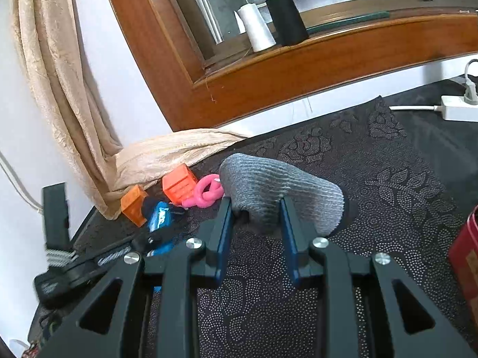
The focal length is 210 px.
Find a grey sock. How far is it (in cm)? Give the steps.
Position in the image: (255, 182)
Edge pixels: (274, 230), (286, 163)
Span in pixels = sqrt((286 - 274)^2 + (230 - 163)^2) = 68 px
Actual span: about 4.4 cm
Depth = focal length * actual span / span in pixels = 210 * 4.4 / 68 = 13.6 cm
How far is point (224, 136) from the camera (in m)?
0.49
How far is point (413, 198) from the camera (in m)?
0.18
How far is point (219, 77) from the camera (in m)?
0.42
